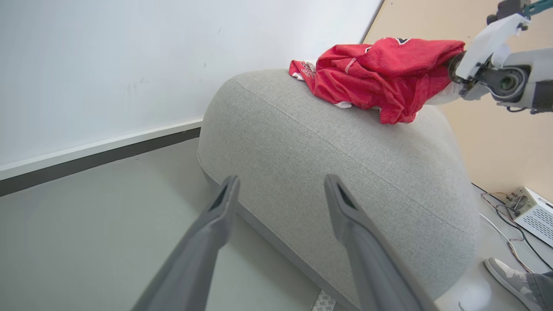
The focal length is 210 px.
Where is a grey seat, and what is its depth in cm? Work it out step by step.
Location: (337, 163)
Endpoints: (239, 74), (463, 273)
Span in pixels = √((463 - 239)² + (273 - 74)²) = 300 px
Physical span ≈ 50.4 cm
Depth = focal length × physical span / span in pixels = 210 × 50.4 / 300 = 35.3 cm
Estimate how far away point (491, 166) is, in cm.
126.0
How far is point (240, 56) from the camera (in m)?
0.689
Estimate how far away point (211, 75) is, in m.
0.642
